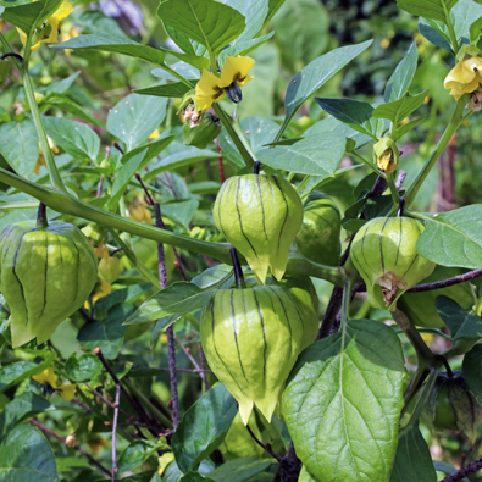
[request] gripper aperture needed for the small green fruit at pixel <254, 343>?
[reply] That'd be about 3.8 centimetres.
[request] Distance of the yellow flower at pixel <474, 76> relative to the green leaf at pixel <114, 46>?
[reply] About 12.3 centimetres, straight-line.
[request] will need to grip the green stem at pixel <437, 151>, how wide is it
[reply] My estimate is 0.3 centimetres.
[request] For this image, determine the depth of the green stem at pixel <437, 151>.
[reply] Looks like 31.8 centimetres.
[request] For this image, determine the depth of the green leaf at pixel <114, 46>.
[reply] Estimated at 28.8 centimetres.
